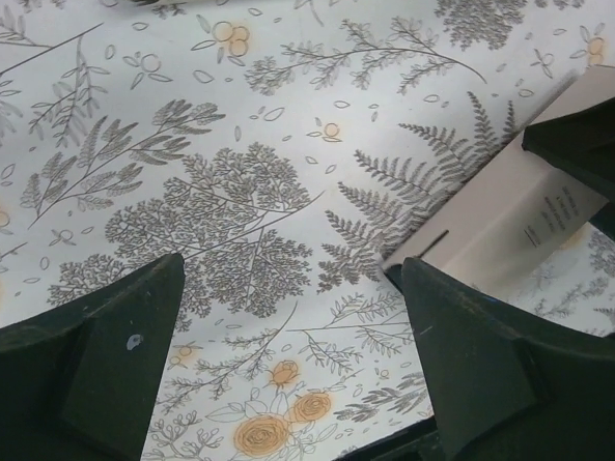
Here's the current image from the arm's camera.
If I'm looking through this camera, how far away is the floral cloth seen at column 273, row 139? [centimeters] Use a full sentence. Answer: The range from the camera to the floral cloth seen at column 273, row 139 is 21.2 centimeters.
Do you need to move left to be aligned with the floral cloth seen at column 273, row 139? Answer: yes
